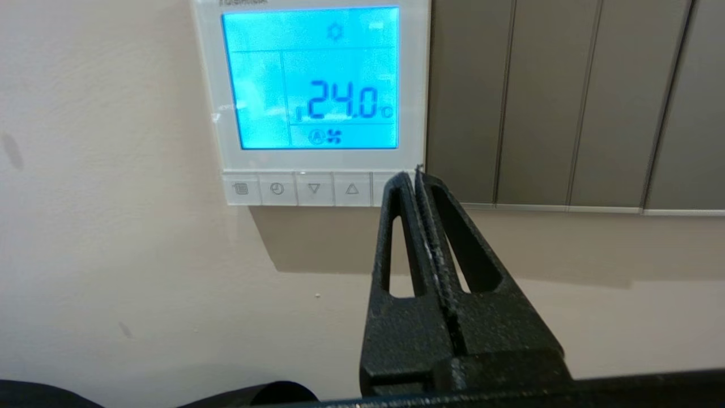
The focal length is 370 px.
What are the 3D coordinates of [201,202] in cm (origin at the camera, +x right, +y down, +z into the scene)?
(-7.9, -0.3, 17.6)

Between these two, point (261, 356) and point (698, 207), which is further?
point (261, 356)

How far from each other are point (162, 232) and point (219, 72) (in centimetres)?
9.4

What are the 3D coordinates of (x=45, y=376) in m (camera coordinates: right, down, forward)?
(-0.203, 0.107, 0.230)

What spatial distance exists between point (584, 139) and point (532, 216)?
0.136 feet

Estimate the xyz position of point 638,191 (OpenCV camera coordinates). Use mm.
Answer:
(105, -6, 138)

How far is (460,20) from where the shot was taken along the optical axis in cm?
12.6

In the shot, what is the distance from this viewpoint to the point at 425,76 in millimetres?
129

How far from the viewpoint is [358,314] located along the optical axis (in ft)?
0.63

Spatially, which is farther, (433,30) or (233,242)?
(233,242)

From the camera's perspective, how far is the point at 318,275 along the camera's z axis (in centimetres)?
18.5

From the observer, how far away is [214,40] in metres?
0.13

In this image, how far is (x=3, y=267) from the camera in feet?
0.66

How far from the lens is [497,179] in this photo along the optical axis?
142 mm

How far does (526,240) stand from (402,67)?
97mm

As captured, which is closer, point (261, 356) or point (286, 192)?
point (286, 192)

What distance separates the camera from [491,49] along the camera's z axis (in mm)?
128

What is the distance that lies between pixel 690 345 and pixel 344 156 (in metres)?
0.20

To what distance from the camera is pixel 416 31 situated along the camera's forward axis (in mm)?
124

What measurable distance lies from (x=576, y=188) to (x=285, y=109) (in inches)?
4.57

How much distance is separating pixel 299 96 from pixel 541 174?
0.10m
